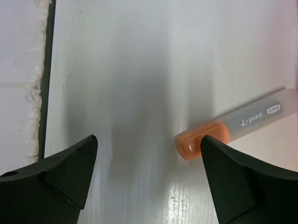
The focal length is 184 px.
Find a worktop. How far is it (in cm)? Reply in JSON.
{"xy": [116, 69], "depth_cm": 17.8}
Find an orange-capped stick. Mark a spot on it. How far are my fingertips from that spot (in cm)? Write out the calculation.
Where the fingertips would meet: at (148, 141), depth ≈ 14.9 cm
Orange-capped stick: at (223, 133), depth ≈ 15.9 cm
Forward = object depth - fingertip depth = 15.9 - 14.9 = 1.0 cm
Right of the fingertips ≈ 6.5 cm
Down from the fingertips ≈ -0.5 cm
Total distance = √(forward² + right² + down²) = √(1.0² + 6.5² + (-0.5)²) = 6.6 cm
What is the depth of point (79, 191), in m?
0.112
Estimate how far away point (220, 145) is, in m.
0.120
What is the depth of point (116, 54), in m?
0.179
